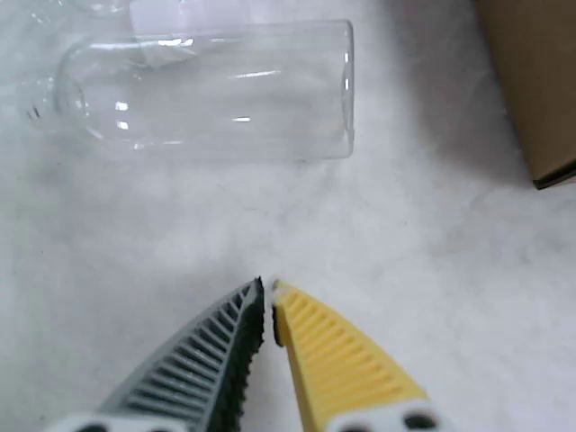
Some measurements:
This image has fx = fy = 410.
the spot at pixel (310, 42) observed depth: 18.2 cm
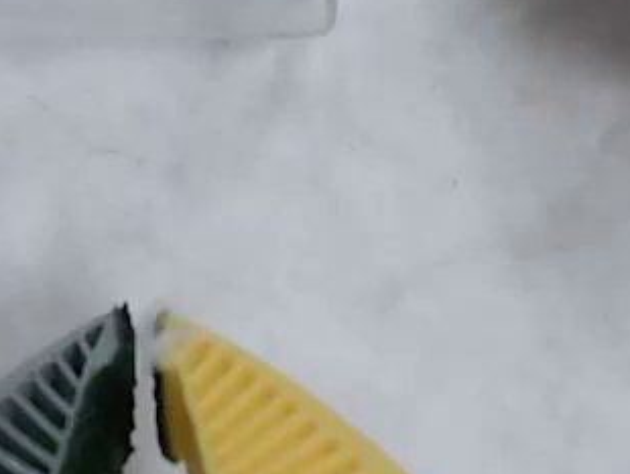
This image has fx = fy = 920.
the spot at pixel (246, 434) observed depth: 11.3 cm
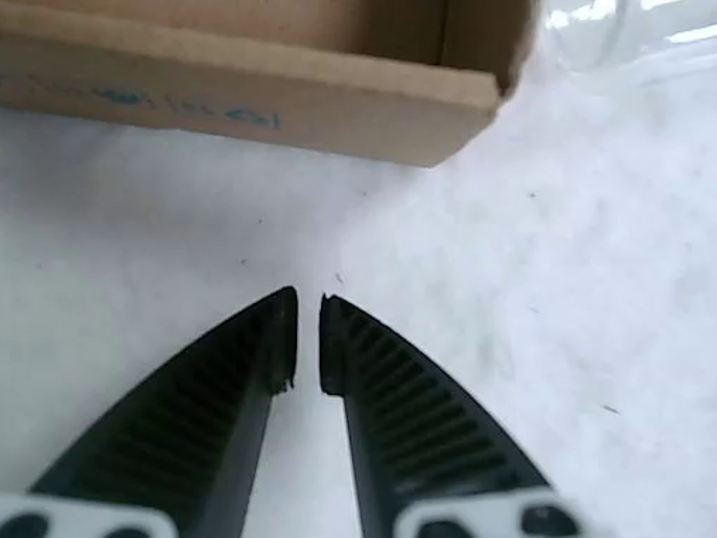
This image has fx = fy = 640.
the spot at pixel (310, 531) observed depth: 16.4 cm
